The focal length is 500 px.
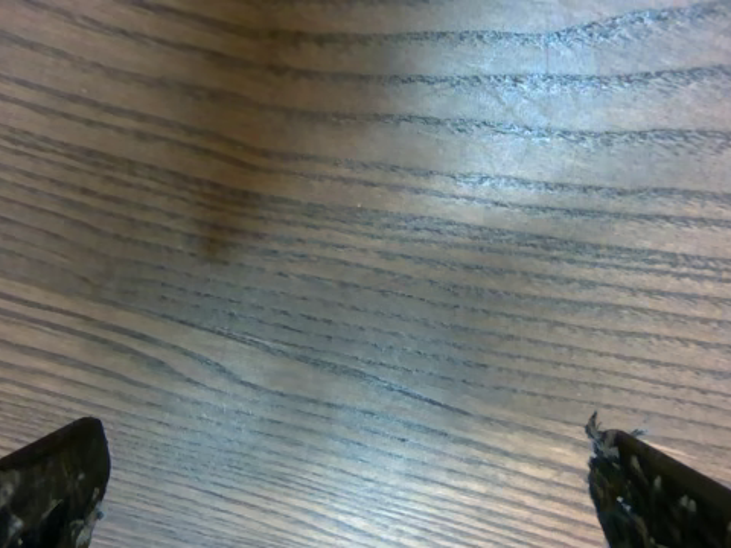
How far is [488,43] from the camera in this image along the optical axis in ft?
0.354

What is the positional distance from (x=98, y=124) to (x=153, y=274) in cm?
3.9

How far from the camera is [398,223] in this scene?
0.402 ft

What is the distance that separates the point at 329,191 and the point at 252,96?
0.028 metres

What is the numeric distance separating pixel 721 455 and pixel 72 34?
0.204m

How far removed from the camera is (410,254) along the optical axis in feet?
0.411

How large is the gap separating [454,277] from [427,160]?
3.1 cm

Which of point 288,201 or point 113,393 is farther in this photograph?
point 113,393

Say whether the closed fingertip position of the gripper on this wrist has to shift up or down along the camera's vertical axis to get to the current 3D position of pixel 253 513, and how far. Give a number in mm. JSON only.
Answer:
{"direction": "down", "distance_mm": 43}

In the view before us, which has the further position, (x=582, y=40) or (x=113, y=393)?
(x=113, y=393)

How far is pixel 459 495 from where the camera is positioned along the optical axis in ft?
0.501

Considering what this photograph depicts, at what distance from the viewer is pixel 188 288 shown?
130mm

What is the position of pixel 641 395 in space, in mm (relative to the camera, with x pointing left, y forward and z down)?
(-77, 139, 34)

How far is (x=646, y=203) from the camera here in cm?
12.0

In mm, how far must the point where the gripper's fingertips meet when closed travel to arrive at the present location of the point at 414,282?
48

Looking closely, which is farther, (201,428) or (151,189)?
(201,428)

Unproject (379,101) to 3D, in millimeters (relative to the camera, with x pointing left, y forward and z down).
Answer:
(-3, 113, -39)

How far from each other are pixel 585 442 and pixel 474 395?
37 millimetres

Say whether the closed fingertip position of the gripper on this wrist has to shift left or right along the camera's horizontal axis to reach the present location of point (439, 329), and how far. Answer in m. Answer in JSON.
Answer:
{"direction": "right", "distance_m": 0.022}

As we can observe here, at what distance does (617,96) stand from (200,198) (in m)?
0.100

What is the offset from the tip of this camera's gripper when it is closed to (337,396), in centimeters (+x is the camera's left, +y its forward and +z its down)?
(0.6, 4.5, 0.1)

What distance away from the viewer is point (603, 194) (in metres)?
0.119

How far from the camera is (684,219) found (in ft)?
0.397

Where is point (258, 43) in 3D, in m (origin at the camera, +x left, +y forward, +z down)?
(0.024, 0.109, -0.051)

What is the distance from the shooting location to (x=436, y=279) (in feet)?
0.418
